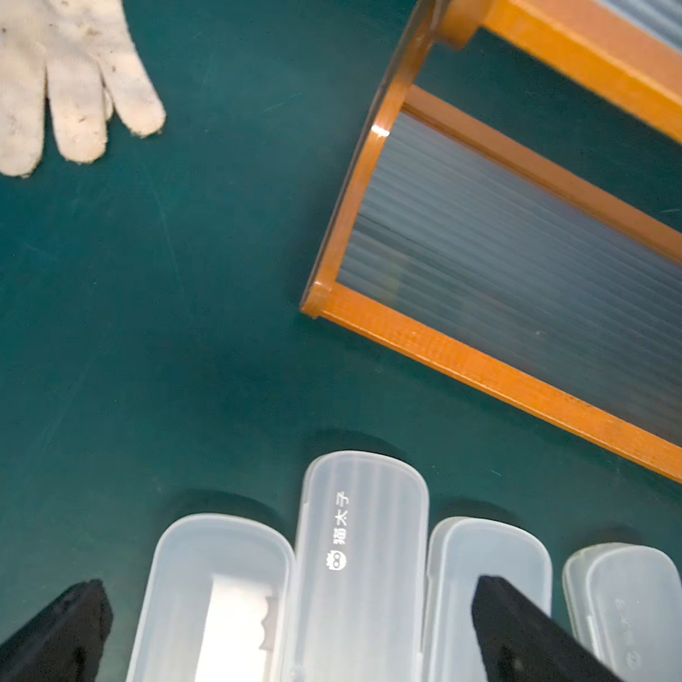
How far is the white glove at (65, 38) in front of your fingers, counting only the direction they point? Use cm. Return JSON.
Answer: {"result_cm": 24.1}
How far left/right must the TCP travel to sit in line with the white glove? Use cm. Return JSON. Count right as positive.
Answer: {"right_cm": -14.2}
